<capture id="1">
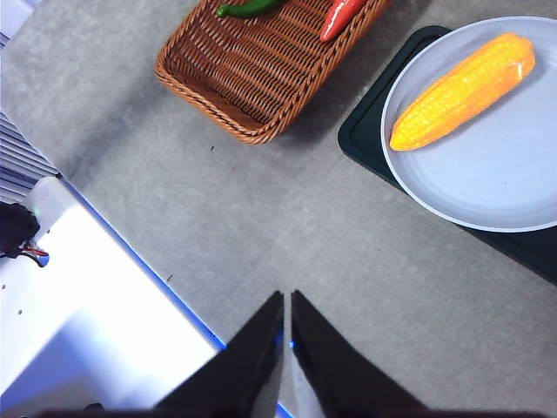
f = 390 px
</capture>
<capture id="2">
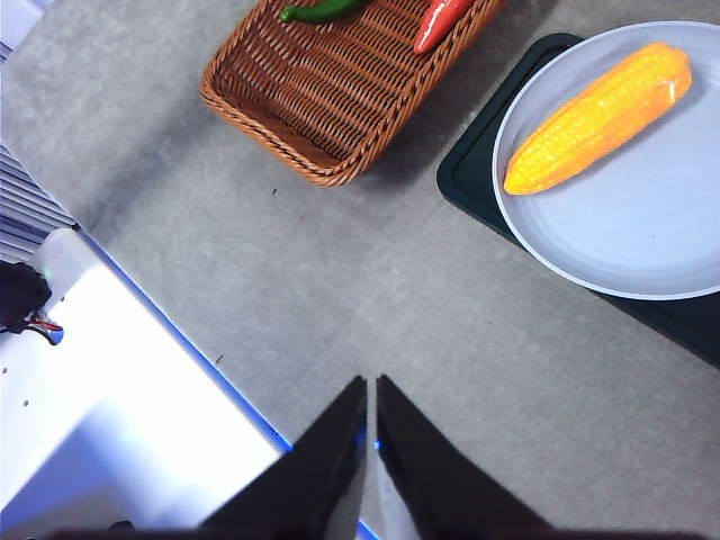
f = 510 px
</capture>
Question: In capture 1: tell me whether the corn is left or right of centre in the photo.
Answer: right

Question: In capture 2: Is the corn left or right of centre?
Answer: right

